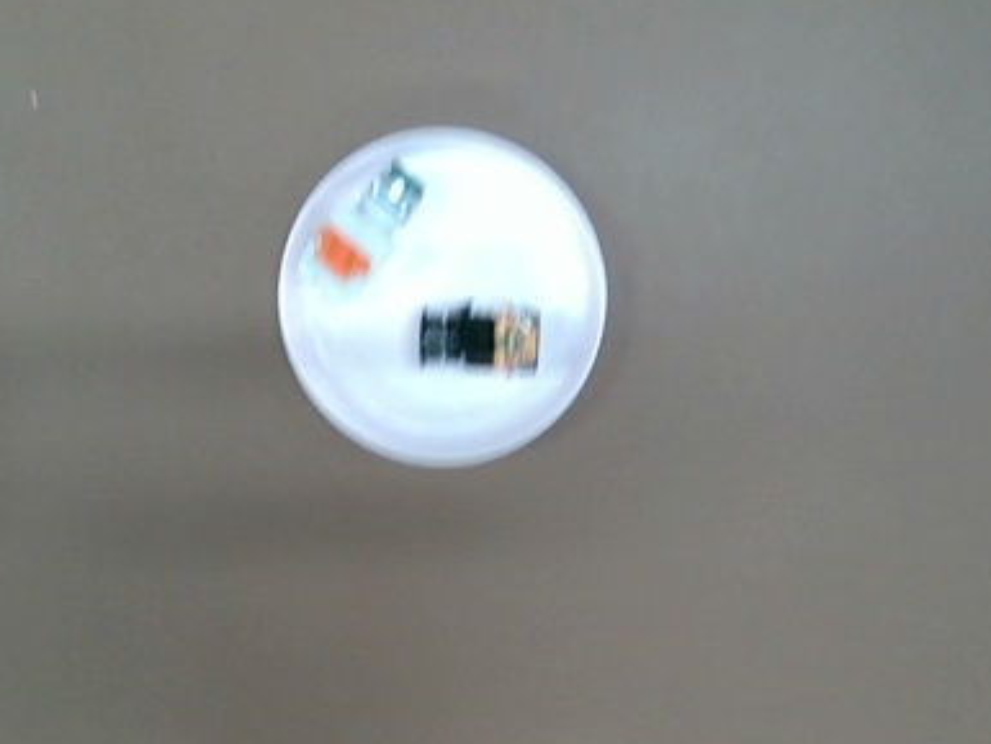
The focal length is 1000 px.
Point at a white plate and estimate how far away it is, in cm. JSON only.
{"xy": [498, 232], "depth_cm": 56.2}
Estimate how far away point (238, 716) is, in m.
0.63
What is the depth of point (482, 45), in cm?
54.7
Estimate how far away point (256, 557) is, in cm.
61.2
